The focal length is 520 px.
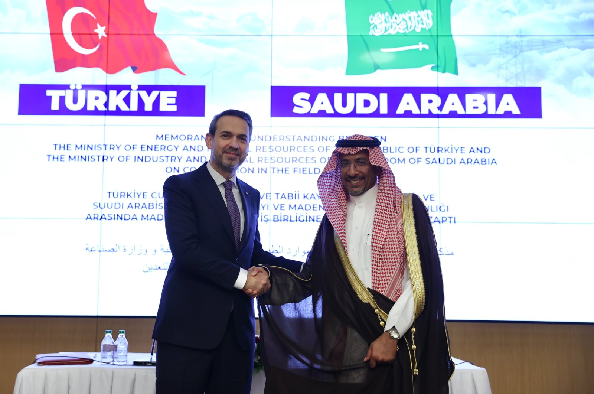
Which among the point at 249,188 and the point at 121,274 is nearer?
the point at 249,188

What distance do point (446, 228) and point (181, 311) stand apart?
2173 millimetres

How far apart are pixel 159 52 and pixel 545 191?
9.87 ft

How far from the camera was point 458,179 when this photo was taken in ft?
12.3

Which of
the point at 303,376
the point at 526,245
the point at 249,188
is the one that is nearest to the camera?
the point at 303,376

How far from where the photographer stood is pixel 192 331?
7.34 feet

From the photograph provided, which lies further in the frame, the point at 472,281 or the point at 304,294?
the point at 472,281

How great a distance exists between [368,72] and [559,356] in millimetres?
2639

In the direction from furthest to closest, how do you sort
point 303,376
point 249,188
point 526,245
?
point 526,245, point 249,188, point 303,376

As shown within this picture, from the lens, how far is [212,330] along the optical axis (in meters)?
2.25

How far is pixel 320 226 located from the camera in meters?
2.50

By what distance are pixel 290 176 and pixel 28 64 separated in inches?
84.1

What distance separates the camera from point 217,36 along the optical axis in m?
3.89

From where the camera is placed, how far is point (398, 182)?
12.3 ft

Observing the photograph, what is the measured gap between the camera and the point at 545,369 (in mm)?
3988

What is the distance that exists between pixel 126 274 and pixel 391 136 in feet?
7.13

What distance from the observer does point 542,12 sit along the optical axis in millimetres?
3850

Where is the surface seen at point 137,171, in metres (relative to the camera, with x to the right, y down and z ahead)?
(-1.17, -0.19, 3.78)

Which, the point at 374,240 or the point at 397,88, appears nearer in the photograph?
the point at 374,240

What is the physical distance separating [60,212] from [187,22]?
5.55ft

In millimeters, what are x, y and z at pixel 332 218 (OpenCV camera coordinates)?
(165, 102, 2406)

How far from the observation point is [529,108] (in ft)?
12.4

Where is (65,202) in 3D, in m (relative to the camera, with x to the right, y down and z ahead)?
(-1.70, 0.04, 3.78)
